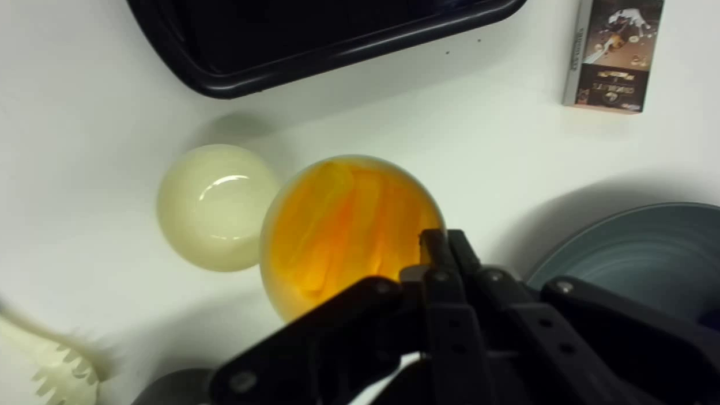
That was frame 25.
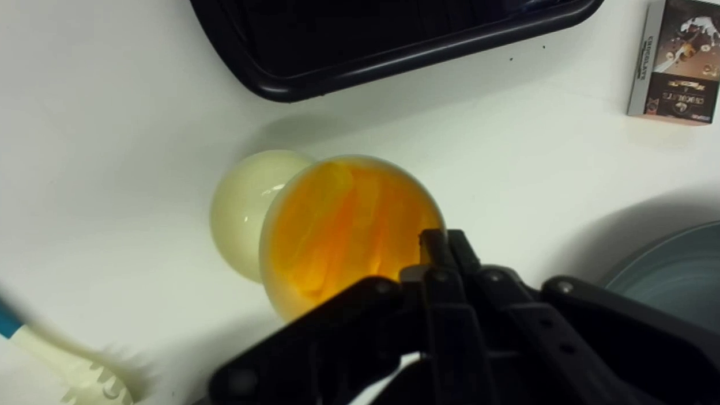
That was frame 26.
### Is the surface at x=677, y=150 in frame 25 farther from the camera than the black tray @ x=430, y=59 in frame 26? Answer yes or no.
yes

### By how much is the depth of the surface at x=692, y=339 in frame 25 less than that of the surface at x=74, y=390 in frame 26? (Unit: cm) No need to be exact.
19 cm

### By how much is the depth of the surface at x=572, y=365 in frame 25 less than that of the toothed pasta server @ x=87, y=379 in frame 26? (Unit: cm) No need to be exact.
20 cm

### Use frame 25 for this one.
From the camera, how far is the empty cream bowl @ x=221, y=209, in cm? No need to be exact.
29 cm

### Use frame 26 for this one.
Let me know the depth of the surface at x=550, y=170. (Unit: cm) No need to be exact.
30 cm

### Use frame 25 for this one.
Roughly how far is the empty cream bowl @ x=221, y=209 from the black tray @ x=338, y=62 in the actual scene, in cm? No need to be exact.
12 cm

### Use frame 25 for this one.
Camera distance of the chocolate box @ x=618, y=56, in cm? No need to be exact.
29 cm

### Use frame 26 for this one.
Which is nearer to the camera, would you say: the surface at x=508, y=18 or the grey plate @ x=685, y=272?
the surface at x=508, y=18

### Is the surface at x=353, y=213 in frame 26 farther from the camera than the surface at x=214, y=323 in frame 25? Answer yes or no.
no

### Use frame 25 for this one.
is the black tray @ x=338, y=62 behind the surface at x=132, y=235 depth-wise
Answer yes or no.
no

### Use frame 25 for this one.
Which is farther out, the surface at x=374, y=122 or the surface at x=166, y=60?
the surface at x=374, y=122

